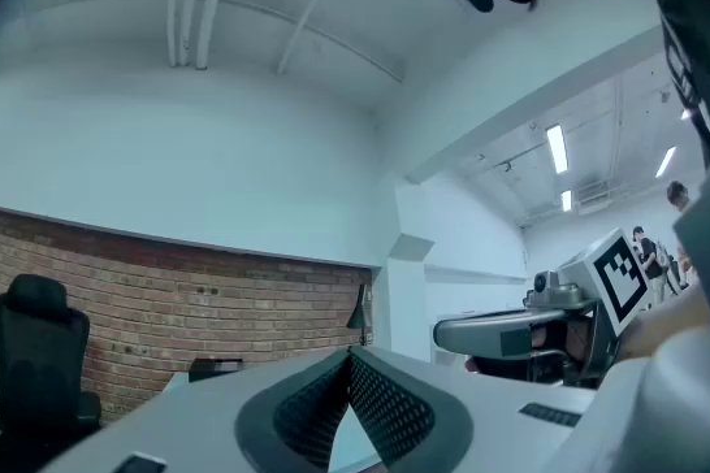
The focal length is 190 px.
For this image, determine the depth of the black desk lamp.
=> approximately 102.3 centimetres
